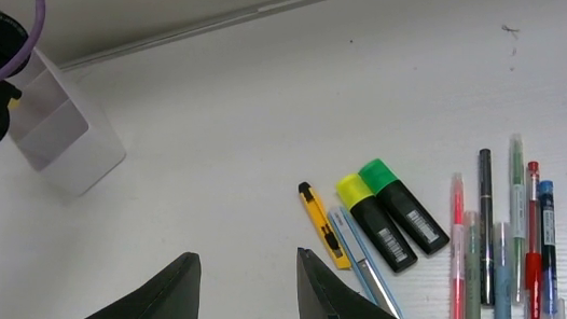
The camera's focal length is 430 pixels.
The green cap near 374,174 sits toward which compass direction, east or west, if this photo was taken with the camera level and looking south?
west
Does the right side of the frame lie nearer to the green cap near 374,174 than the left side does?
yes
